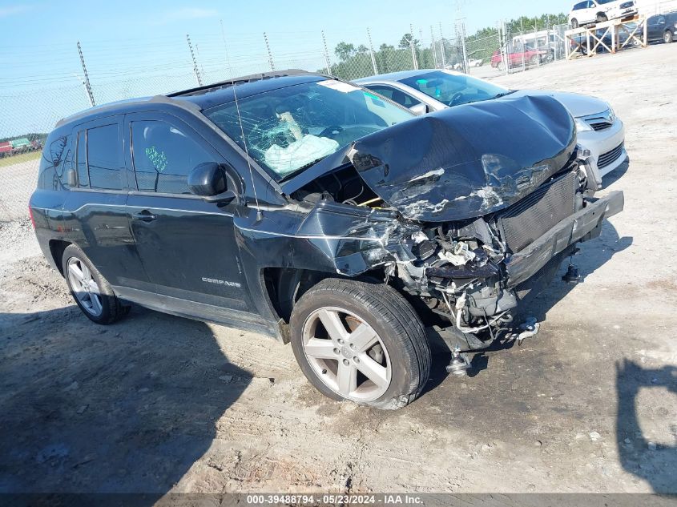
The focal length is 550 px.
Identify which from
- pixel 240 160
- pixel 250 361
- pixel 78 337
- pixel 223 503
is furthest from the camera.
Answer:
pixel 78 337

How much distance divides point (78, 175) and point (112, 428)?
2359mm

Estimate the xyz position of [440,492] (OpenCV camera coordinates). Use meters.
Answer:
(0.52, 1.21, 2.80)

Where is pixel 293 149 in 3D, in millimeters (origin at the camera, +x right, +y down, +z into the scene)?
(-315, -731, 3873)

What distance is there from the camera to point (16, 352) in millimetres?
5438

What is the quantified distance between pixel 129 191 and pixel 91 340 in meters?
1.87

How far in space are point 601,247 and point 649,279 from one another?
80cm

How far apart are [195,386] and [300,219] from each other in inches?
69.2

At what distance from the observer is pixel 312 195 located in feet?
11.4

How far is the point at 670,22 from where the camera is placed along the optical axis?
76.5ft

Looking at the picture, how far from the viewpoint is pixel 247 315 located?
13.0 feet

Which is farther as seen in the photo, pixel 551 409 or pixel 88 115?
pixel 88 115

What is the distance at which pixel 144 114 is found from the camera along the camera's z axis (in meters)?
4.24

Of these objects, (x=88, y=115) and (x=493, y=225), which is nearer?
(x=493, y=225)

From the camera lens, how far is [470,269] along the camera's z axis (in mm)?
3000

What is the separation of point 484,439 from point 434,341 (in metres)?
0.63

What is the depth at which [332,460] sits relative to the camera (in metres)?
3.16

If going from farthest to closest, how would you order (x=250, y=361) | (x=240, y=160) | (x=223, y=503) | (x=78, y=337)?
1. (x=78, y=337)
2. (x=250, y=361)
3. (x=240, y=160)
4. (x=223, y=503)

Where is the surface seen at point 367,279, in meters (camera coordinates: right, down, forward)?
(0.18, 0.16, 3.39)

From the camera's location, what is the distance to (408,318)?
3.19 metres

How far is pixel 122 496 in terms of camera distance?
10.5 feet

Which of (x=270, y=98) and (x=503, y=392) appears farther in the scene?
(x=270, y=98)

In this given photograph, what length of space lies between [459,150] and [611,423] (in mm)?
1797
